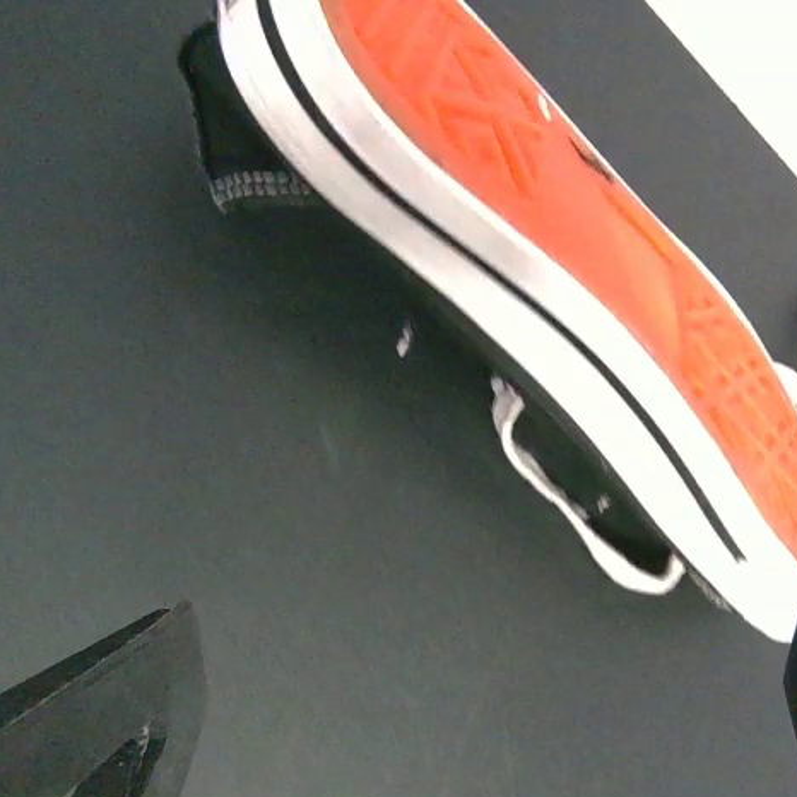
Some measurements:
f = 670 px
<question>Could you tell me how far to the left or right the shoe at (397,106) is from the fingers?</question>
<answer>Left: 0.7 inches.</answer>
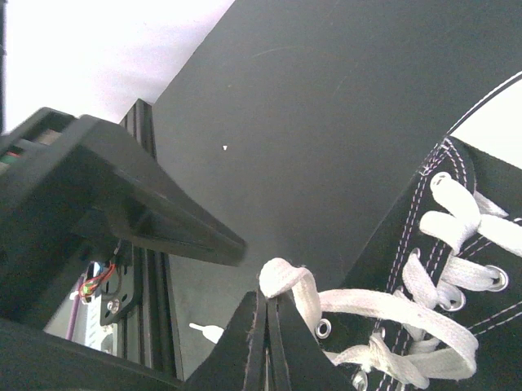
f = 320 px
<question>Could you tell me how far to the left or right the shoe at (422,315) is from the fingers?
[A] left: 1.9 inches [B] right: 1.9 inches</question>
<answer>[B]</answer>
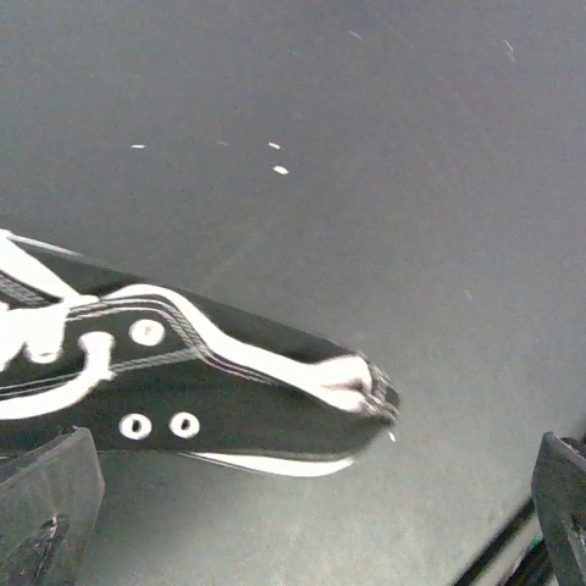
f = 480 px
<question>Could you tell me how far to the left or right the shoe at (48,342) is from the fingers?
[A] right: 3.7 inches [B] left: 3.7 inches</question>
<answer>[B]</answer>
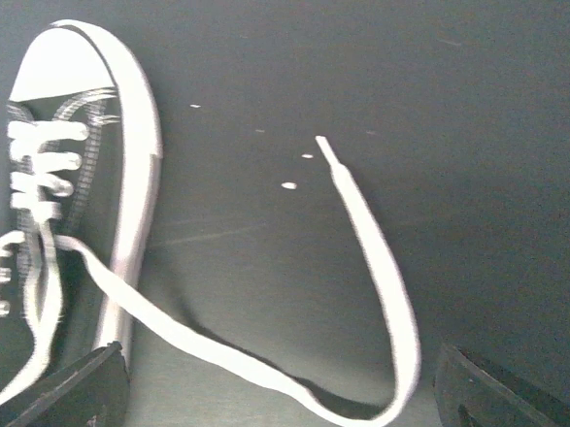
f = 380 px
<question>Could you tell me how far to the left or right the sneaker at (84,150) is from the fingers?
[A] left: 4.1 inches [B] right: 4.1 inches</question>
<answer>[A]</answer>
